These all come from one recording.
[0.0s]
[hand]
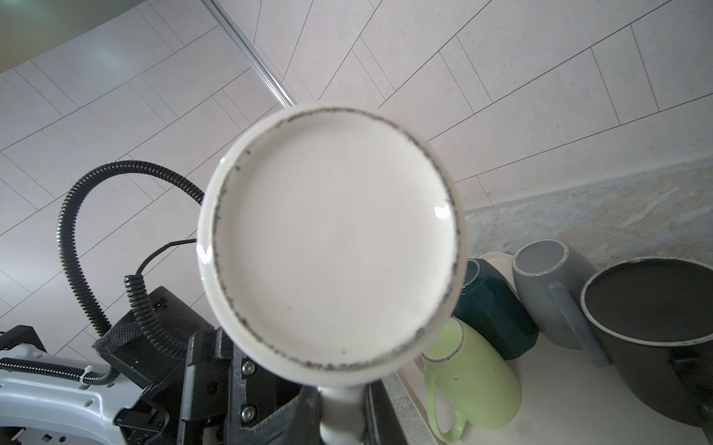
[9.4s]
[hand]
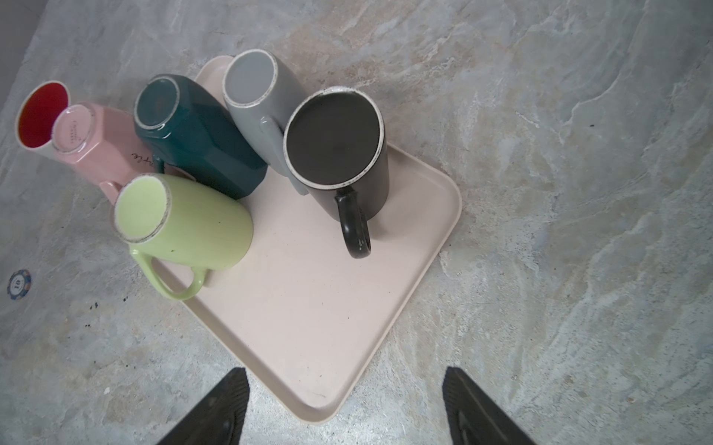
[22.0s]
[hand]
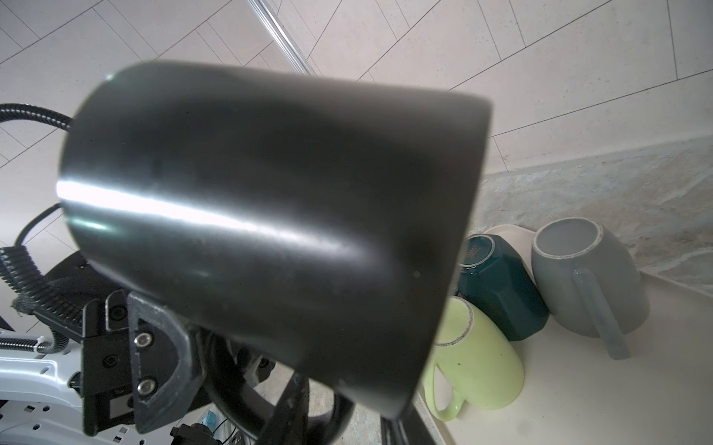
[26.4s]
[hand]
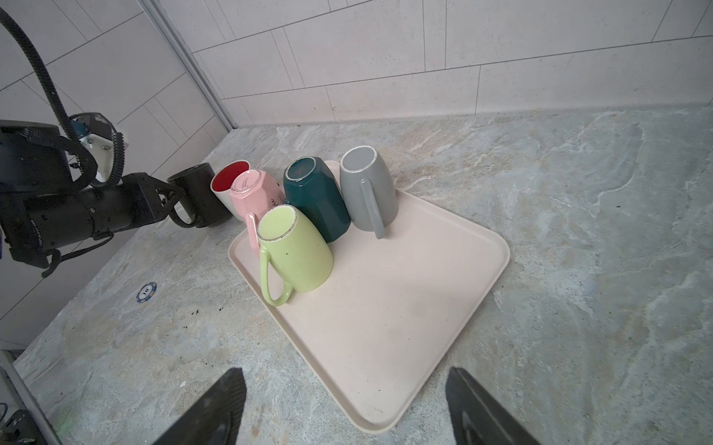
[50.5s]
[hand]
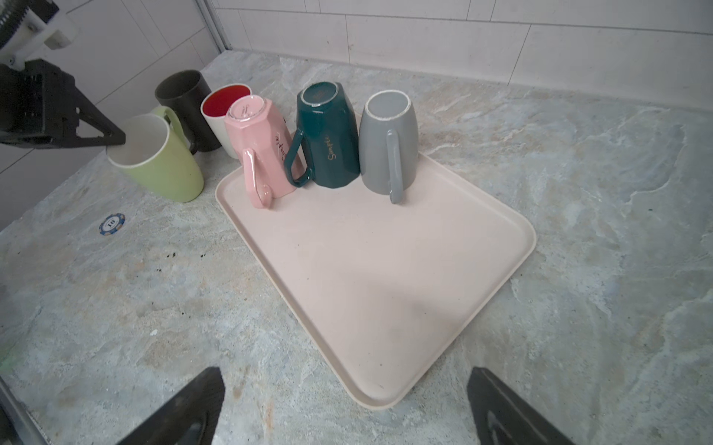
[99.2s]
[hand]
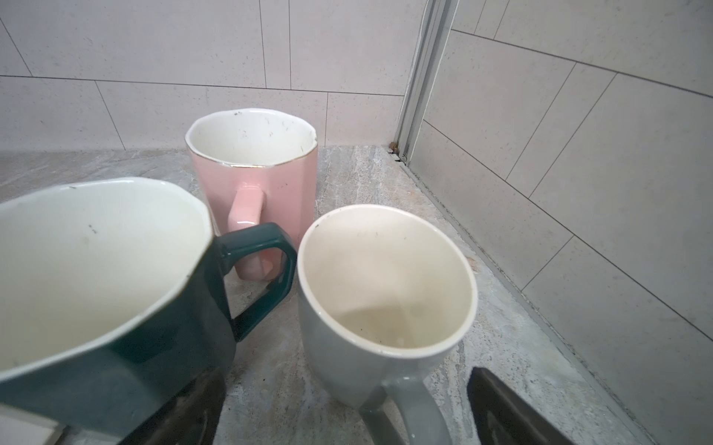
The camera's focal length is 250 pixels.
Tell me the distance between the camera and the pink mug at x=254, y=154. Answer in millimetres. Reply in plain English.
191 millimeters, roughly.

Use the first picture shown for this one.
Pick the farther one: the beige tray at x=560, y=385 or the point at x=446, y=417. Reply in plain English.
The point at x=446, y=417, by depth.

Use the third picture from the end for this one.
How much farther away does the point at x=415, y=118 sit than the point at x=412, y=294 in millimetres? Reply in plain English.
Approximately 238 millimeters.

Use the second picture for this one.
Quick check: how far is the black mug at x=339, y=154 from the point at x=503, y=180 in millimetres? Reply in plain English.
Somewhere around 179 millimeters.

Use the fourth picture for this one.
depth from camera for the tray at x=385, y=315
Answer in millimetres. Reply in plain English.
Roughly 314 millimeters from the viewpoint.

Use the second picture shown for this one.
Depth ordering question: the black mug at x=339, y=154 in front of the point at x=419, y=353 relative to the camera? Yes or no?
Yes

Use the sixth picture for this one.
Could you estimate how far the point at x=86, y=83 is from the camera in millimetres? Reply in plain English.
Depth: 319 millimeters.

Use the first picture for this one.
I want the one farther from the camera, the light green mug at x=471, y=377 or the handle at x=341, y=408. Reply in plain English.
The light green mug, by depth.

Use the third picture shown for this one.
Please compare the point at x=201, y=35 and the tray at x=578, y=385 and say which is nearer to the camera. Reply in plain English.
the tray at x=578, y=385

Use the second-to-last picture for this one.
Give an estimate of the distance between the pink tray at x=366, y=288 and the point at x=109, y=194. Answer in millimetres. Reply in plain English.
Best guess: 498 millimeters.

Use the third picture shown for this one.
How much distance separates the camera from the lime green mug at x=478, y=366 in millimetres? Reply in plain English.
The depth is 245 millimeters.

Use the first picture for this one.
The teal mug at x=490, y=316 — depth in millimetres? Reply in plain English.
The teal mug at x=490, y=316 sits about 300 millimeters away.

